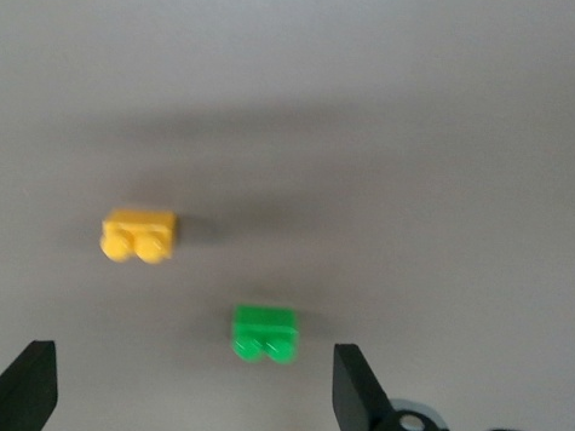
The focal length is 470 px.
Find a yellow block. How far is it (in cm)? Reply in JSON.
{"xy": [132, 231], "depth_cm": 44.5}
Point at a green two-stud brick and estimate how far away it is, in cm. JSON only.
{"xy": [264, 331], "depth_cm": 47.2}
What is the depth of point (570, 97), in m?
0.425
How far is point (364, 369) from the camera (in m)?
0.134
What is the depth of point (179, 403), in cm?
55.2
